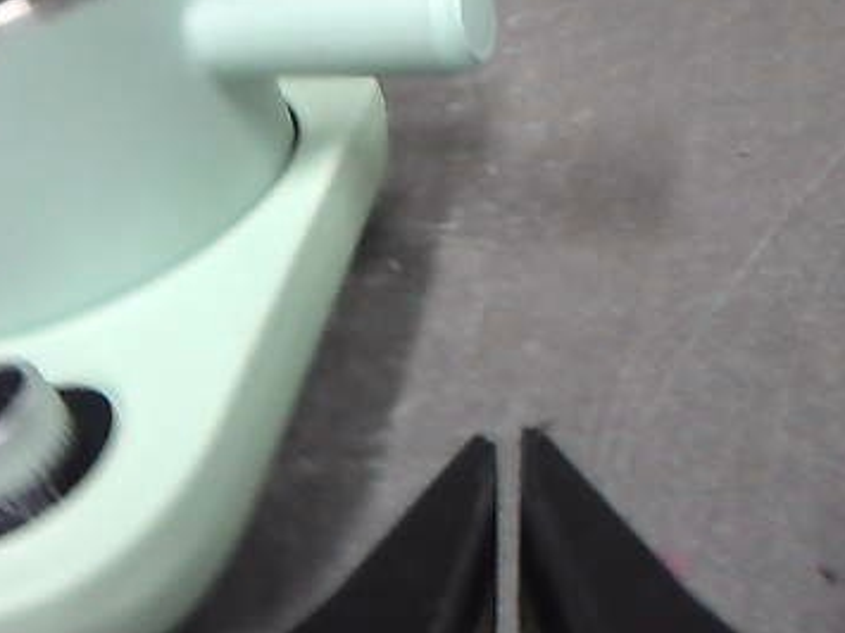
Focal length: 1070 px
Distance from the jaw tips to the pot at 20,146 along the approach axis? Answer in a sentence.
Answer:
In the gripper's forward direction, the gap from the tips to the pot at 20,146 measures 0.16 m.
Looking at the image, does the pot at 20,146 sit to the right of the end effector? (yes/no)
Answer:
no
